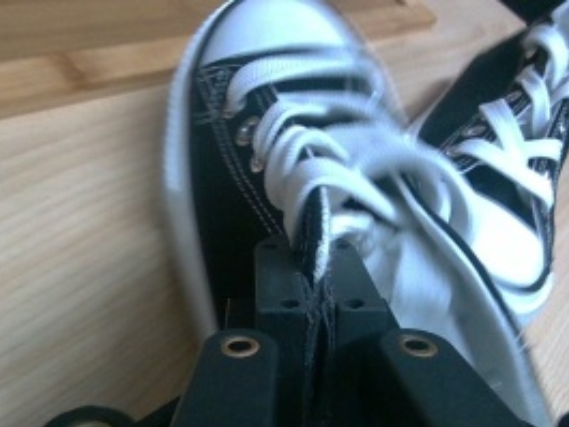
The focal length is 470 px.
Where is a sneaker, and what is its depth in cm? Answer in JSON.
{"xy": [499, 123], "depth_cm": 20.4}
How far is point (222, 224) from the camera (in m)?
0.154
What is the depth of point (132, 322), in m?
0.160
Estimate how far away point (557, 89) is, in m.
0.215
